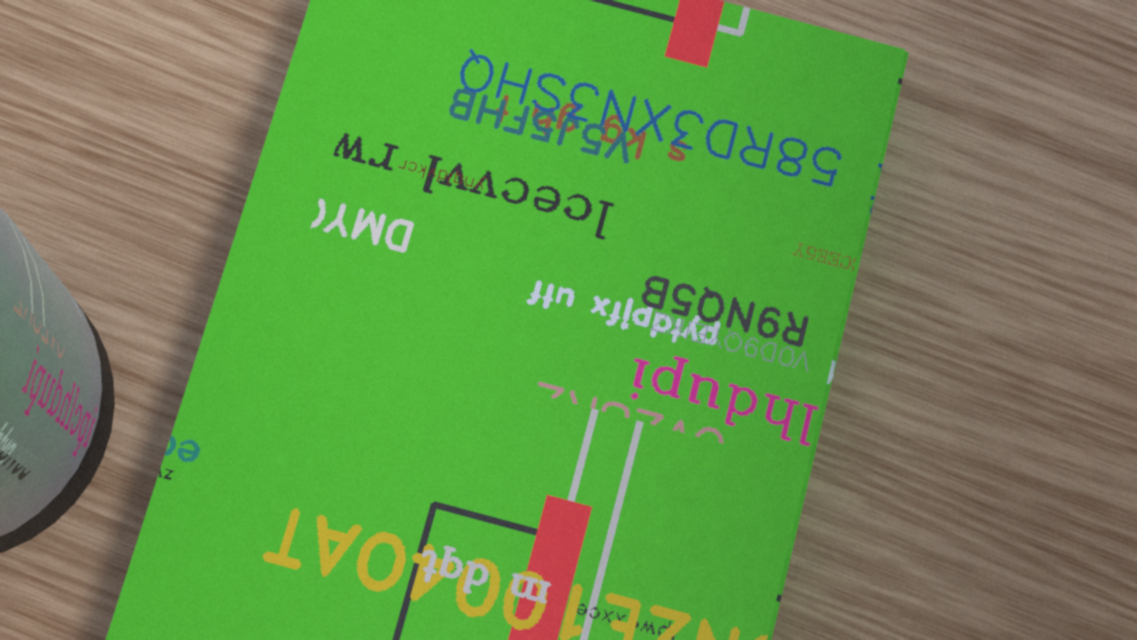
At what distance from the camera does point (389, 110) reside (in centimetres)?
39.9

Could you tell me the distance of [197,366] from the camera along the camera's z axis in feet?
1.262

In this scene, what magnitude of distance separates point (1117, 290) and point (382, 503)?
0.165 m

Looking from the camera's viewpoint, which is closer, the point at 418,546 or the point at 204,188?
the point at 418,546

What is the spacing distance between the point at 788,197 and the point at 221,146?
12.2 cm

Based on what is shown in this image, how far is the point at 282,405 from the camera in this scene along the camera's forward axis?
1.258ft

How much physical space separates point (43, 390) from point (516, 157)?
4.32 inches

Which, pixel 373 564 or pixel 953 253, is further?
pixel 953 253

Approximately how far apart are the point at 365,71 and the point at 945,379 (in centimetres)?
13.8

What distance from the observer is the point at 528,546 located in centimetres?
37.9

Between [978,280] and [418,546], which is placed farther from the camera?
[978,280]

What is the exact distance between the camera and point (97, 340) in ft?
1.291

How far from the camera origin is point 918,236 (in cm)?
41.8

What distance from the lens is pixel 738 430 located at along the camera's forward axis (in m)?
0.387

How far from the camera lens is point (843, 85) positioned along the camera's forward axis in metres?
0.405

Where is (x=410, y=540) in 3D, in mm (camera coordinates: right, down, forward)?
(-31, 43, 378)

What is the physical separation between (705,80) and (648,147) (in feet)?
0.063

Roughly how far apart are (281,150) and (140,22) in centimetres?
5.3

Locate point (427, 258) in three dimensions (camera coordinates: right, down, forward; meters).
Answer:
(-0.028, -0.012, 0.392)

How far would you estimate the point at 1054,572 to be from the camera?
0.402 m

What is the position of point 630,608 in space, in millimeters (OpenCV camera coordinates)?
(12, 56, 377)
